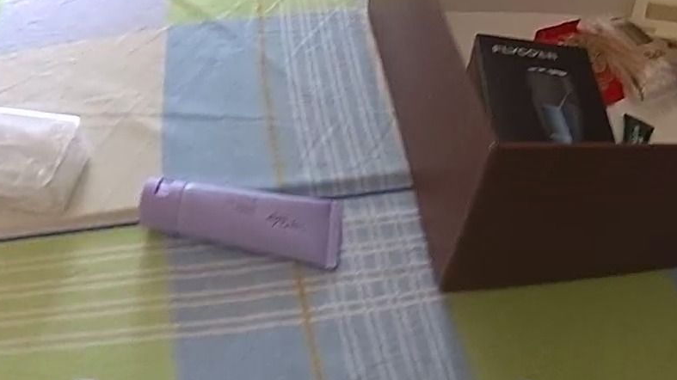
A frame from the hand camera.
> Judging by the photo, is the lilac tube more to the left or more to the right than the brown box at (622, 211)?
left
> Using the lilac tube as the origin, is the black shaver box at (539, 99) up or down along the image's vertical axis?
up
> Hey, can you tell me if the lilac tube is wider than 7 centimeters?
no
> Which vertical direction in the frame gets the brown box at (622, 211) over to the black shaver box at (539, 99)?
up
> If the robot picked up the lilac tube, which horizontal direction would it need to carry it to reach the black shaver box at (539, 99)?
right
